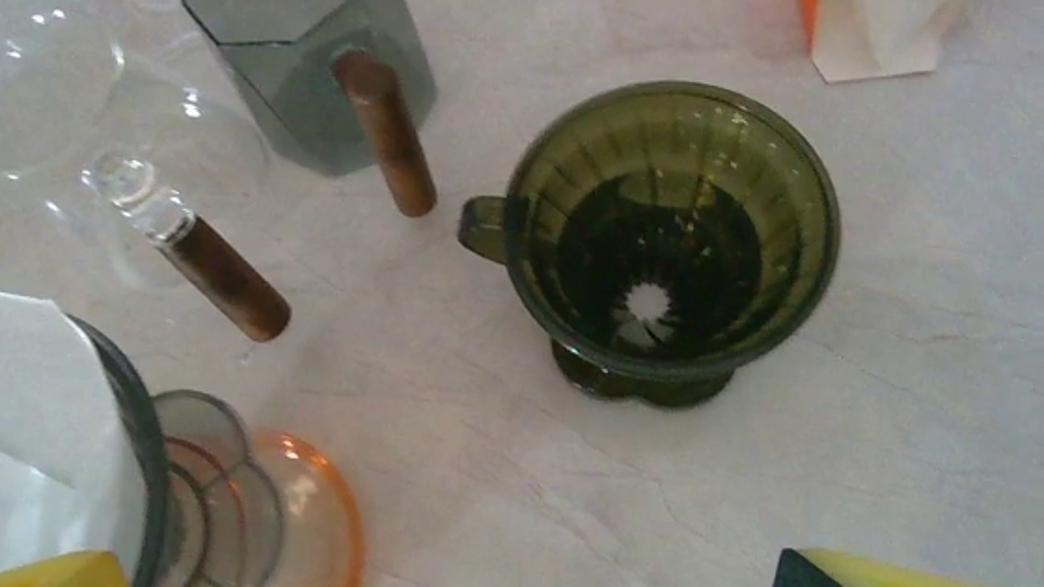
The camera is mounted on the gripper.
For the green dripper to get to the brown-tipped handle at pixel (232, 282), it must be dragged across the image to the left.
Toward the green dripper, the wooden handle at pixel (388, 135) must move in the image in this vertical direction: down.
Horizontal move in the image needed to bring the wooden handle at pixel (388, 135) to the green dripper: right.
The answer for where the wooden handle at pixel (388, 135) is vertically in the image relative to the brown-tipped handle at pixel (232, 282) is up.
